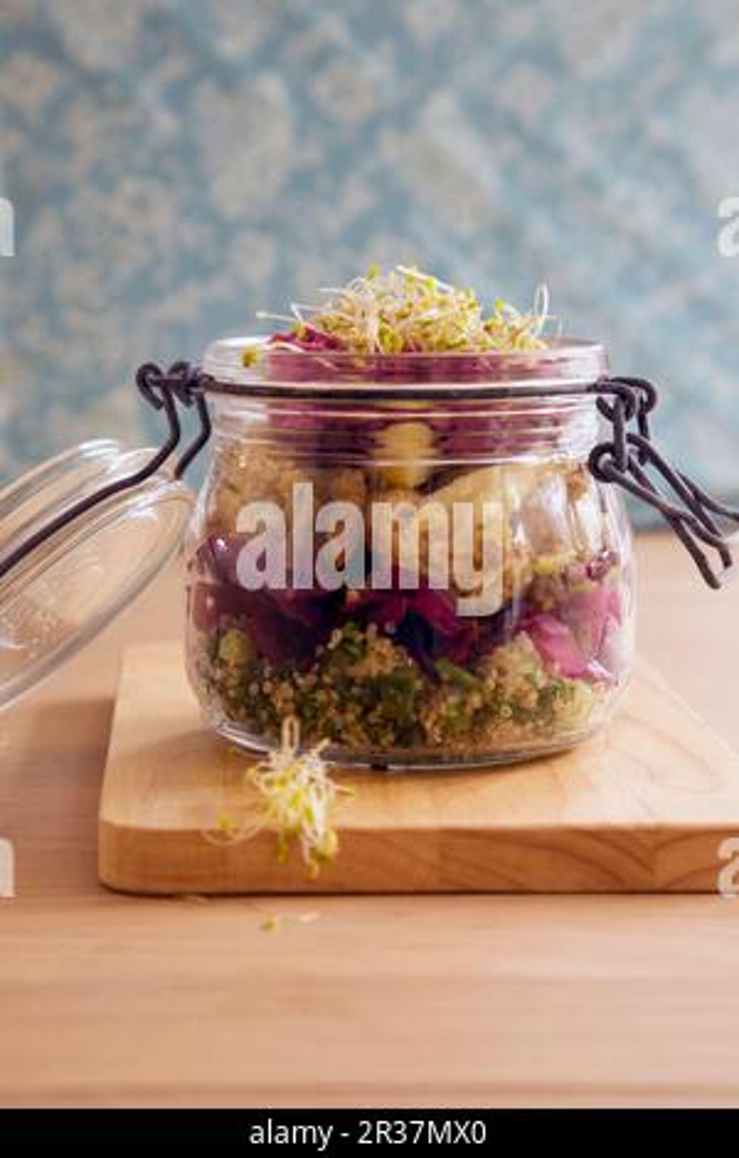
Operator: does the glass jar exceed 1 m in distance from the camera
Write 1 for yes and 0 for no.
Robot: 0
Operator: ok so the spot at pixel (x=89, y=491) and the spot at pixel (x=33, y=964), which one is further away from the camera in this shot
Robot: the spot at pixel (x=89, y=491)
Operator: How far from the camera would you say the spot at pixel (x=240, y=710) is? In m, please.
Robot: 0.690 m
Operator: how about the spot at pixel (x=476, y=392), is it farther than 0.49 m from the camera
Write 1 for yes and 0 for no.
Robot: 1
